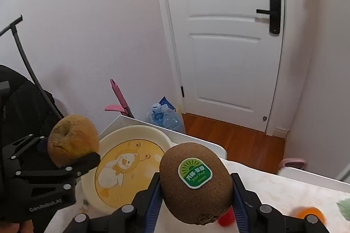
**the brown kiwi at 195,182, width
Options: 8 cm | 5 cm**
5 cm

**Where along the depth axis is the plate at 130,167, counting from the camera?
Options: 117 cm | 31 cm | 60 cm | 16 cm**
31 cm

